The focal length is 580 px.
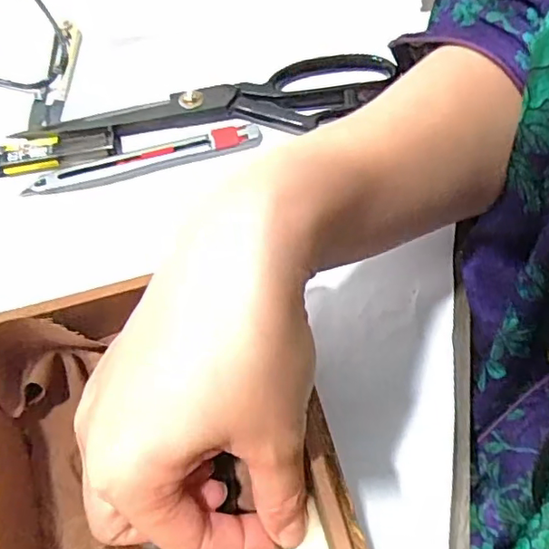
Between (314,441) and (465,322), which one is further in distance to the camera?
(465,322)

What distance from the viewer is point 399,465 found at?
285mm

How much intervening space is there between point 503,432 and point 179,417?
0.656 ft

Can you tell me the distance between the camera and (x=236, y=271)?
17.6 cm

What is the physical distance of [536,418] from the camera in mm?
293

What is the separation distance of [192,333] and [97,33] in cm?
40.3

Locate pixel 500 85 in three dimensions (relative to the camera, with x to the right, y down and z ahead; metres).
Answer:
(0.097, -0.081, 0.247)

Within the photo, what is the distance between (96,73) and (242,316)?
41.3 centimetres

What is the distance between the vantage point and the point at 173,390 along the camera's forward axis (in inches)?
6.76

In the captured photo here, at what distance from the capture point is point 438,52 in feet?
0.854

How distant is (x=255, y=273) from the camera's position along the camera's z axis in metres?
0.173

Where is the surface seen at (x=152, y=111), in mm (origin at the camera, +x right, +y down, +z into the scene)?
(-78, -104, 370)

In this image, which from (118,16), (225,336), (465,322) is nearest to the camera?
(225,336)

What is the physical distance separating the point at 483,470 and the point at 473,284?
97mm

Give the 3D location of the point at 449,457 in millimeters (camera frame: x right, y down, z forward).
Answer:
(87, 91, 285)

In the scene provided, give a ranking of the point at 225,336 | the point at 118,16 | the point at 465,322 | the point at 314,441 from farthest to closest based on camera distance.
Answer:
the point at 118,16 > the point at 465,322 > the point at 314,441 > the point at 225,336

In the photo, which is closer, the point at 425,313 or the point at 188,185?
the point at 425,313

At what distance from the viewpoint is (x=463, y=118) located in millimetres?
241

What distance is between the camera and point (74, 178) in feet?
1.169

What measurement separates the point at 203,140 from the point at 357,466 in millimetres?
215

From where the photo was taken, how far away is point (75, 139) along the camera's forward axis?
14.43 inches

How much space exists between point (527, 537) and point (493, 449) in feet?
0.168
